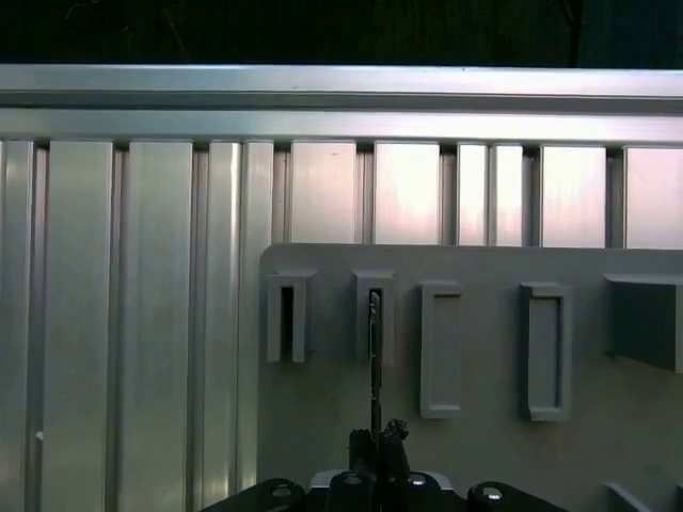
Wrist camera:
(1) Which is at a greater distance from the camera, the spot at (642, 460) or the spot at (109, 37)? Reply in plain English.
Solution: Given the spot at (642, 460) and the spot at (109, 37), the farther one from the lens is the spot at (109, 37).
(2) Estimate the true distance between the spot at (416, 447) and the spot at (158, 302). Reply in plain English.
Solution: The estimated distance from the spot at (158, 302) to the spot at (416, 447) is 0.139 meters.
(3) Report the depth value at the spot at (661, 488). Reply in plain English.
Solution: Relative to the camera, the spot at (661, 488) sits at a depth of 0.191 meters.
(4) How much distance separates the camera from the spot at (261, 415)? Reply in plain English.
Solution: Seen from the camera, the spot at (261, 415) lies at a depth of 0.195 meters.
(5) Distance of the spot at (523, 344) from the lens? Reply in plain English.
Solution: The spot at (523, 344) is at a depth of 0.189 meters.
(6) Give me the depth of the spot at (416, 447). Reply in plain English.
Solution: The estimated depth of the spot at (416, 447) from the camera is 0.193 meters.
